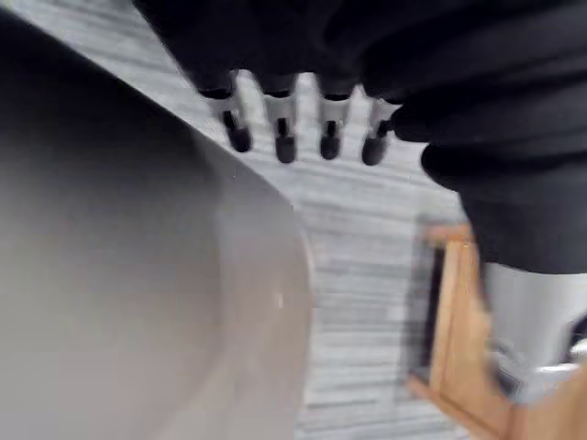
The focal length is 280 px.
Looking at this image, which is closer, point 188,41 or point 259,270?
point 188,41

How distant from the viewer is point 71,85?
63 millimetres

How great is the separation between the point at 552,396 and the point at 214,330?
0.623m

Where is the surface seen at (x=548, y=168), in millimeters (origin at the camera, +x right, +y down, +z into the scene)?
(57, -14, 63)

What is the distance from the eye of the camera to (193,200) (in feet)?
0.262

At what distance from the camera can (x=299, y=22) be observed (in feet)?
0.195

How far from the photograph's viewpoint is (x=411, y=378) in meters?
0.727

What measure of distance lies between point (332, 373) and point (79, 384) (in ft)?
2.301

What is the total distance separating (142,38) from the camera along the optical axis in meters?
0.543

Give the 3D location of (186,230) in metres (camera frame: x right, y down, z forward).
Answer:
(-0.031, 0.001, 0.075)

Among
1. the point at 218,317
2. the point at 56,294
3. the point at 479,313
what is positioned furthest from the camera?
the point at 479,313

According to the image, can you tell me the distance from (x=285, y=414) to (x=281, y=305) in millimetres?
50

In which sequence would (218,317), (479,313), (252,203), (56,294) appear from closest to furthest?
(56,294) → (218,317) → (252,203) → (479,313)

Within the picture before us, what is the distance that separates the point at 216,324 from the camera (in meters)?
0.079

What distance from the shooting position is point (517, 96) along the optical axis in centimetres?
4.5

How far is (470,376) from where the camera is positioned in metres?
0.579

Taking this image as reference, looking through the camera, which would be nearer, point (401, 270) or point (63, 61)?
point (63, 61)

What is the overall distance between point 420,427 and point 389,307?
34.9cm

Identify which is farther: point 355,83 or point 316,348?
point 316,348

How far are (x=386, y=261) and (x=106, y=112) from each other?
2.386 ft

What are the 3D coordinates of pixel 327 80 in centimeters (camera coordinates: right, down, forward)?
(0.8, -4.5, 8.3)

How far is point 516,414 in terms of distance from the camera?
0.491m
